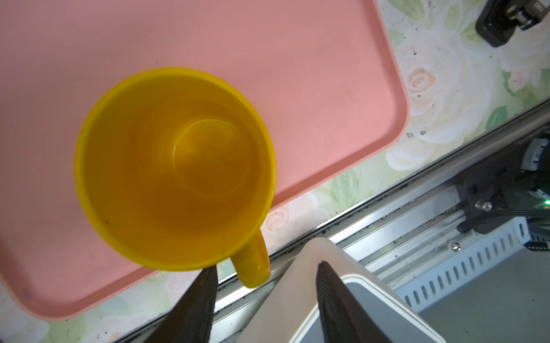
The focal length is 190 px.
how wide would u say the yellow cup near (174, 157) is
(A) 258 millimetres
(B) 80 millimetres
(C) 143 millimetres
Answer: (B) 80 millimetres
